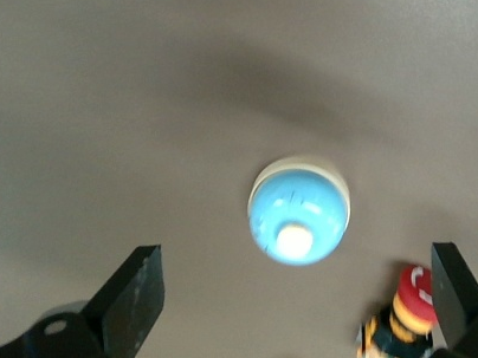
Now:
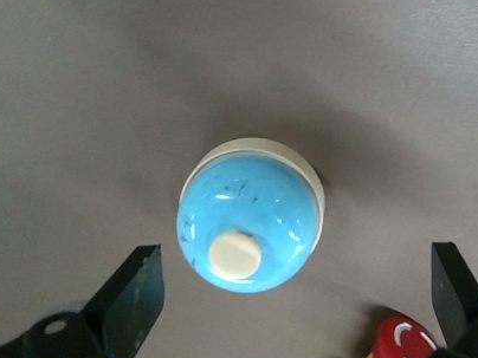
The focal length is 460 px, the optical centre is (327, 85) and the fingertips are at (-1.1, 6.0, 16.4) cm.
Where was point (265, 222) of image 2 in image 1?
[311, 216]
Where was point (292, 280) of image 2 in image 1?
[334, 252]
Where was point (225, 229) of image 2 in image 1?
[285, 225]
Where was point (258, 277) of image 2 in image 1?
[311, 254]
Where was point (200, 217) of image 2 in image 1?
[266, 218]
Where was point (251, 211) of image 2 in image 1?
[300, 210]
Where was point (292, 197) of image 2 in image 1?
[327, 196]
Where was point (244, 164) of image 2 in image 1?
[291, 179]
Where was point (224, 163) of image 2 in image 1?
[277, 179]
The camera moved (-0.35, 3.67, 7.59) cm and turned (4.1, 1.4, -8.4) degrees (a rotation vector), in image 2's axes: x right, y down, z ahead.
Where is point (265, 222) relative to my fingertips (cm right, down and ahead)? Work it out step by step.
Match in image 1: (311, 216)
Lens distortion: small
With the camera's turn undone = (311, 216) rotated by (-4.1, -1.4, 8.4) degrees = (277, 248)
Disparity in y = 248 - 222 = 26 px
Pixels from centre = 248 - 85 = 163 px
Depth = (focal length · move down - pixels from centre · move ahead) / disparity = (460 · 3.67 - 163 · 7.59) / 26 = (1688.2 - 1237.17) / 26 = 451.03 / 26 = 17.3 cm
Right of the camera = (x - centre x) · depth / focal length = (265 - 327) · 17.3 / 460 = -2.3 cm
Down from the camera = (y - centre y) · depth / focal length = (222 - 85) · 17.3 / 460 = 5.2 cm
Offset = (right, down, depth) - fingertips = (-2.3, 5.2, 17.3) - (-1.1, 6.0, 16.4) = (-1.2, -0.8, 0.9) cm
Would closing now pinch that exact spot? maybe
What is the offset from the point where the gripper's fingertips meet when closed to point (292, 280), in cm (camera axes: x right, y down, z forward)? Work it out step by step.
Match in image 1: (334, 252)
Lens distortion: small
With the camera's turn undone = (334, 252) rotated by (-4.1, -1.4, 8.4) degrees = (295, 289)
Disparity in y = 289 - 280 = 9 px, too small to triangulate
Depth ≈ 21.6 cm
Right of the camera = (x - centre x) · depth / focal length = (292 - 327) · 21.6 / 460 = -1.6 cm
Down from the camera = (y - centre y) · depth / focal length = (280 - 85) · 21.6 / 460 = 9.2 cm
Offset = (right, down, depth) - fingertips = (-1.6, 9.2, 21.6) - (-1.1, 6.0, 16.4) = (-0.5, 3.2, 5.2) cm
Would closing now pinch that exact spot? no
